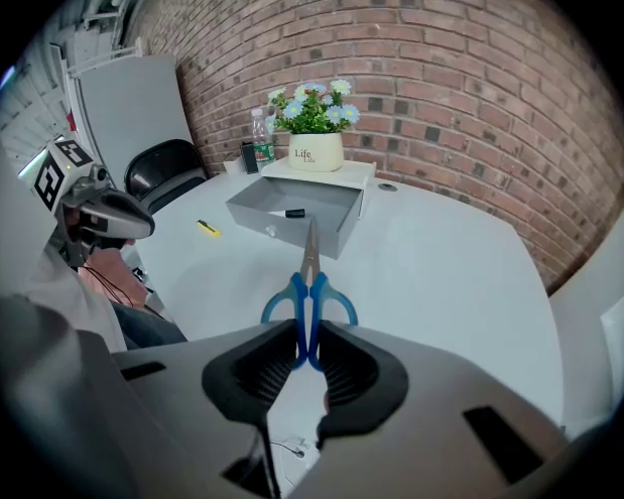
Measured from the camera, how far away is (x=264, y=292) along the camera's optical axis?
0.643ft

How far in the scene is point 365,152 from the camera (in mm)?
435

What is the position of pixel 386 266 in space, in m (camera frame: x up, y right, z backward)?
(-0.026, 0.113, -0.214)

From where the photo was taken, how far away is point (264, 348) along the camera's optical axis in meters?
0.068

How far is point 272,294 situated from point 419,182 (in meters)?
0.544

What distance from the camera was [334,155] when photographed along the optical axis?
281mm

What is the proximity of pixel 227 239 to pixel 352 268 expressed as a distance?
24.2 centimetres

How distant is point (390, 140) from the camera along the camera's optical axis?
37.4cm

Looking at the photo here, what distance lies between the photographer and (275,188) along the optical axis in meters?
0.358

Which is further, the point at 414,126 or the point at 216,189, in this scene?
the point at 216,189

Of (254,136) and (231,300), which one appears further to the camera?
(254,136)

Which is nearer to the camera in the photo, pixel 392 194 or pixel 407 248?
pixel 407 248

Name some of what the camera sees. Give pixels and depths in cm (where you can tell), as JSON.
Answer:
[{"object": "white tabletop", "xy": [442, 265], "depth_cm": 20.6}, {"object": "grey rectangular box", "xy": [299, 216], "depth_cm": 29.0}, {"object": "steel scissors", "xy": [307, 294]}]

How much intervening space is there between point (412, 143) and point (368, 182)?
28.4 cm

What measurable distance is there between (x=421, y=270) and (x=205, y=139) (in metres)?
1.179

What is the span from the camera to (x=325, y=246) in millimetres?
217

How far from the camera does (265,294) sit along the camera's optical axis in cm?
19.4

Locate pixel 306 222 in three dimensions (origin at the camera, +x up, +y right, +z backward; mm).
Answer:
(53, -10, -287)
